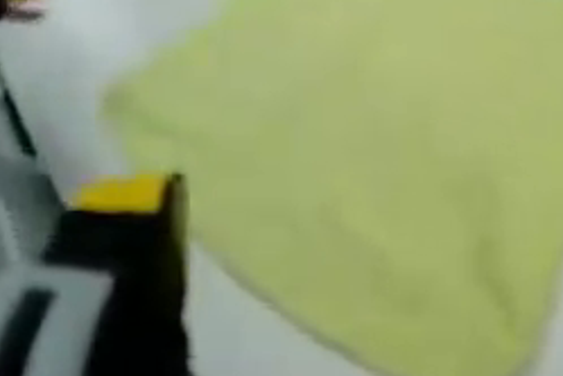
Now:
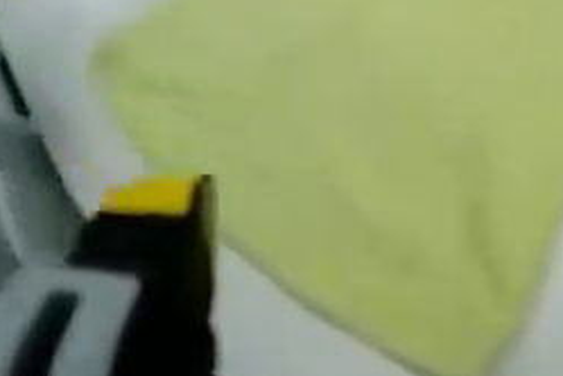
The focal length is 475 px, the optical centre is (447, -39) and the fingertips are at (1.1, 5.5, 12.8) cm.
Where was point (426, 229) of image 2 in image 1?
[432, 265]
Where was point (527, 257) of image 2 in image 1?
[536, 287]
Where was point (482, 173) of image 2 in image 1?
[487, 208]
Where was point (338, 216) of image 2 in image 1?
[343, 252]
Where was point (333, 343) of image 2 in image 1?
[343, 373]
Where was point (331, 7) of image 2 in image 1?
[334, 49]
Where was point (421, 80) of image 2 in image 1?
[425, 119]
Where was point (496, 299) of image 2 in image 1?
[507, 329]
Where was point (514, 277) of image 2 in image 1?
[524, 305]
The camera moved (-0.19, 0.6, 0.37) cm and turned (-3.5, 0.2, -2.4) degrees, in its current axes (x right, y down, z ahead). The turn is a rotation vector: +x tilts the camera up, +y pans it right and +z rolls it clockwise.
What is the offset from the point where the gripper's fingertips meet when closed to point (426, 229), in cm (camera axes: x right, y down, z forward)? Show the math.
In image 1: (432, 265)
Lens distortion: too large to triangulate
Depth by eye ≈ 17.4 cm
Right of the camera ≈ -0.9 cm
Down from the camera ≈ 11.1 cm
Offset = (right, down, depth) - fingertips = (-0.9, 11.1, 17.4) - (1.1, 5.5, 12.8) = (-2.0, 5.6, 4.6) cm
If I closed now, would that point be between the fingertips? no
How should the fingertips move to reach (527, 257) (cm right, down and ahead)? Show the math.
In image 1: (536, 287)
Lens distortion: too large to triangulate
Depth by eye ≈ 15.5 cm
Right of the camera ≈ 3.1 cm
Down from the camera ≈ 11.3 cm
Offset = (right, down, depth) - fingertips = (3.1, 11.3, 15.5) - (1.1, 5.5, 12.8) = (2.0, 5.8, 2.7) cm
If I closed now, would that point be between the fingertips? no
